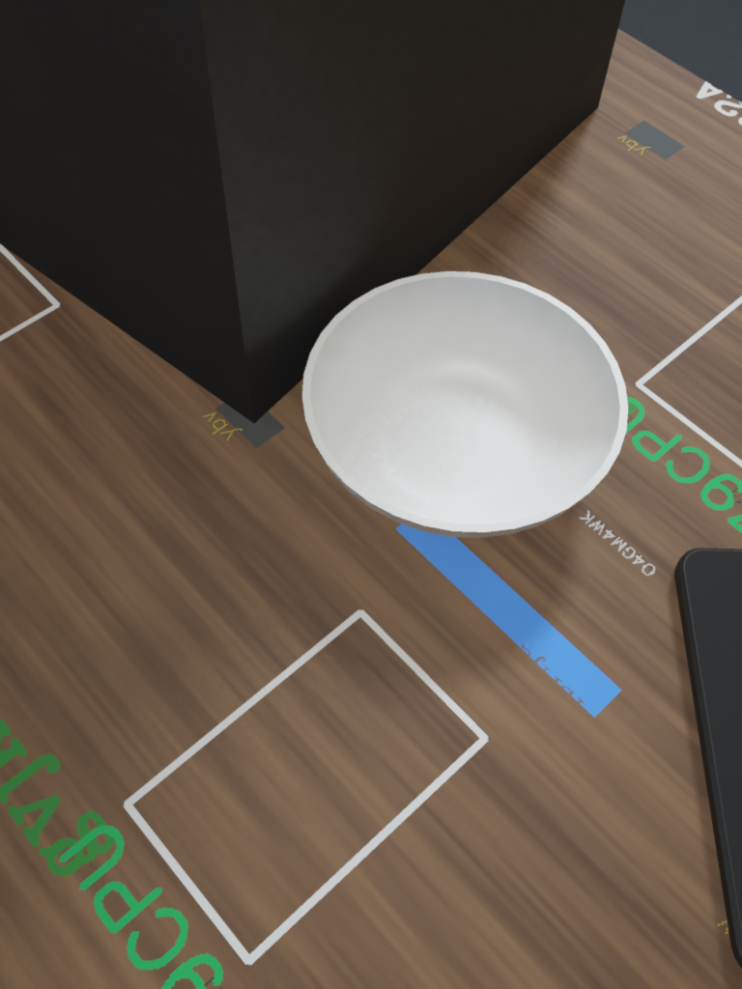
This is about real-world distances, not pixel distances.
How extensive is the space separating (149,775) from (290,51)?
0.755 feet

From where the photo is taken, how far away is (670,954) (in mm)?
306

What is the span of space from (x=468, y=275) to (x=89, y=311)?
0.164 metres

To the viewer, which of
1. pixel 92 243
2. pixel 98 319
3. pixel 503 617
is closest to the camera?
pixel 503 617

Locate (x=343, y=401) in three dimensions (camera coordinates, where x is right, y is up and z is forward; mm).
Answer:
(-11, 37, 397)

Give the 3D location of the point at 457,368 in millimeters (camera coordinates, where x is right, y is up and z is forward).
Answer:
(36, 52, 418)

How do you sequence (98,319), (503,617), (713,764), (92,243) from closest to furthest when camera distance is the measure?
(713,764), (503,617), (92,243), (98,319)

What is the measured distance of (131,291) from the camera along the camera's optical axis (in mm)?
397

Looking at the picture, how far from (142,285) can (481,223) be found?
0.554 ft

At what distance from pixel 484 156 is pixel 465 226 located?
3.5 cm

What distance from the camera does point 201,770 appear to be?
0.332 meters

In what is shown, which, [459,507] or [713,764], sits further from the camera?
[459,507]

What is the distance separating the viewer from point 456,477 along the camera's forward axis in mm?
390

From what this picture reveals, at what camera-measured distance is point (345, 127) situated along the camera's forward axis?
0.337 metres

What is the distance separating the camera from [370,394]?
0.407 meters

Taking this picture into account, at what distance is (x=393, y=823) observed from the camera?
1.066 ft

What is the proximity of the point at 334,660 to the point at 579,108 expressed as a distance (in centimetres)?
30.9

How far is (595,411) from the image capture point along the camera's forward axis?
0.390m

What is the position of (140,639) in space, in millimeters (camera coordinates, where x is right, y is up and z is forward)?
(-82, -52, 356)

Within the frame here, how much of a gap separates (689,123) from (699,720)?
319 millimetres

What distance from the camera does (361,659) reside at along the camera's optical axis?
13.95 inches
